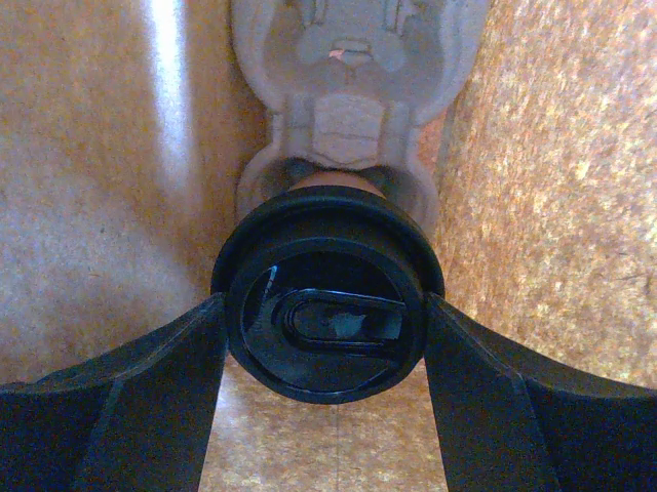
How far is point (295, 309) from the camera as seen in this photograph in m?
0.139

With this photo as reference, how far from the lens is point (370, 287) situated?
0.138 m

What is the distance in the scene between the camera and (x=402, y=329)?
0.467 ft

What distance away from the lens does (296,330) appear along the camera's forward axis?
0.452ft

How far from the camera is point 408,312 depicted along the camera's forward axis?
5.49 inches

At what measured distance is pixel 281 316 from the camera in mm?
135

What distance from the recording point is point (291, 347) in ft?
0.452
